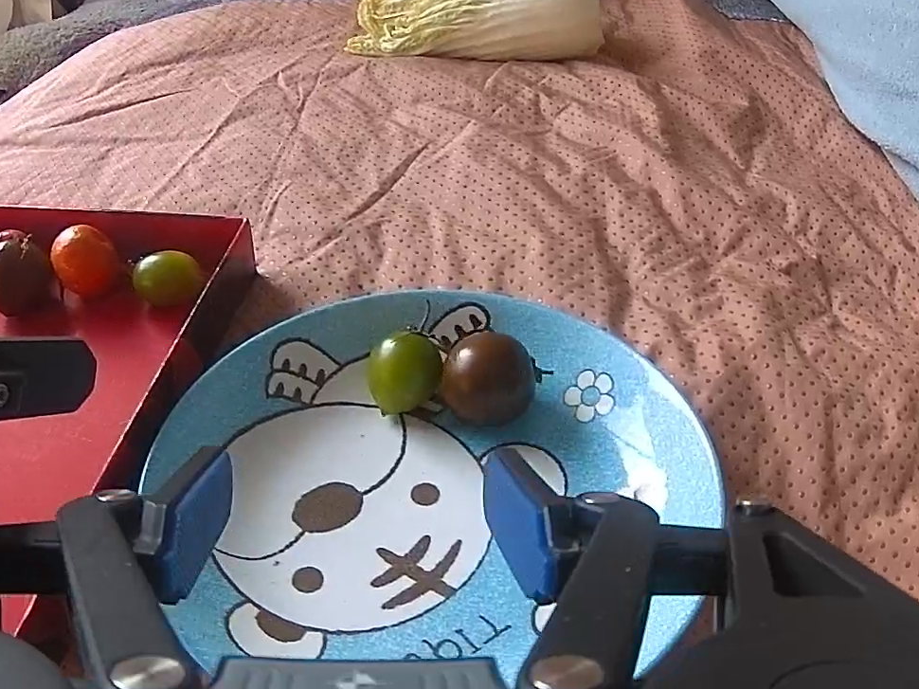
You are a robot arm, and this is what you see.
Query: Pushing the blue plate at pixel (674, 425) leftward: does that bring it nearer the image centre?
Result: yes
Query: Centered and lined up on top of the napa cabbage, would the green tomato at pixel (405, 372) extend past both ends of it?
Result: no
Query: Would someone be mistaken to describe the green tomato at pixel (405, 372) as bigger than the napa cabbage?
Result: yes
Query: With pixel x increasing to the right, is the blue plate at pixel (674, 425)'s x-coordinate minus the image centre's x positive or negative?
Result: positive
